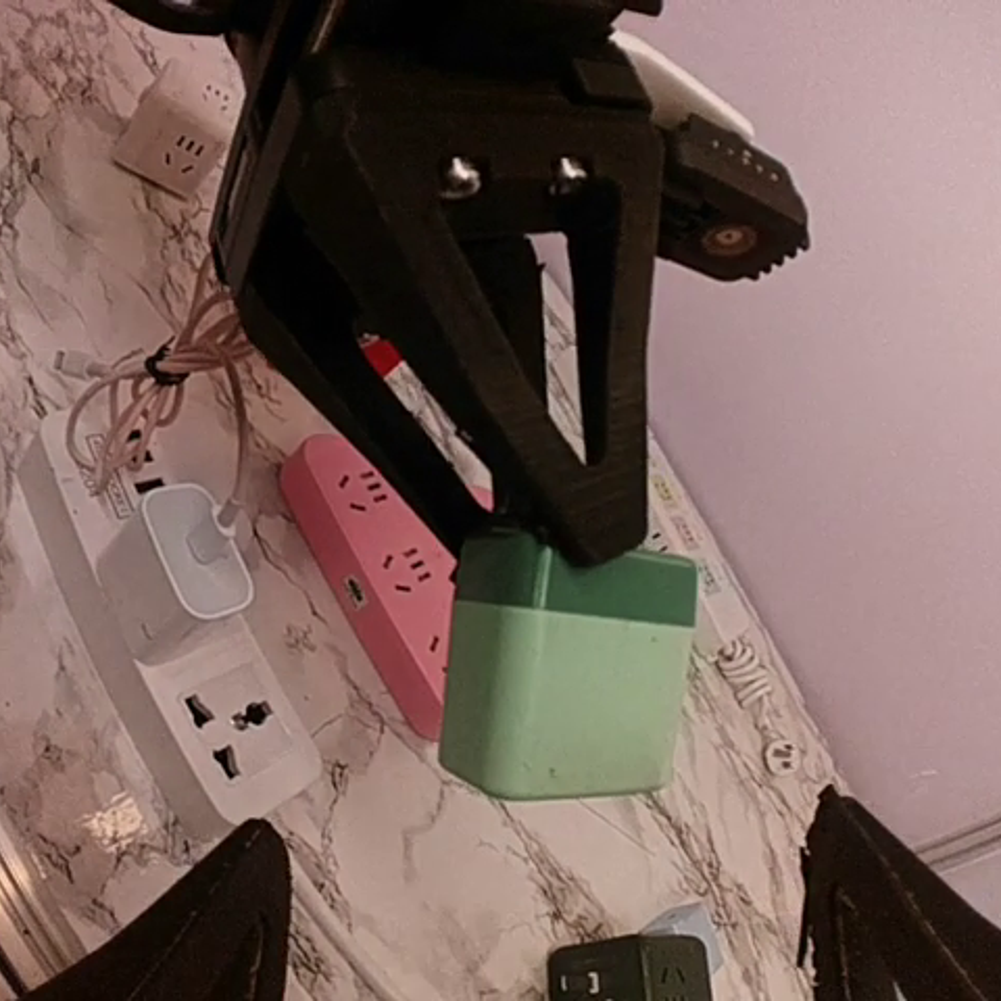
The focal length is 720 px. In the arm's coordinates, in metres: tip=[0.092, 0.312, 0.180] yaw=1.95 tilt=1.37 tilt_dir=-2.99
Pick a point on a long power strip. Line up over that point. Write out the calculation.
Long power strip: pixel (222, 739)
Spot straight below the gripper: (140, 938)
Error right in the picture ≈ 0.002 m
Error up in the picture ≈ 0.068 m
Picture right, in the arm's axes = (cos(yaw), sin(yaw)) = (cos(1.95), sin(1.95)) = (-0.370, 0.929)
Picture up, in the arm's axes = (-sin(yaw), cos(yaw)) = (-0.929, -0.370)
Move = error right × picture right + error up × picture up = 0.002 × (-0.370, 0.929) + 0.068 × (-0.929, -0.370) = (-0.064, -0.023) m
New position = tip + move = (0.092, 0.312) + (-0.064, -0.023) = (0.028, 0.289) m
Distance to move = √((-0.064)² + (-0.023)²) = 0.068 m
Lined up to begin with (within 0.02 m)? 0.068 ≥ 0.02, so no
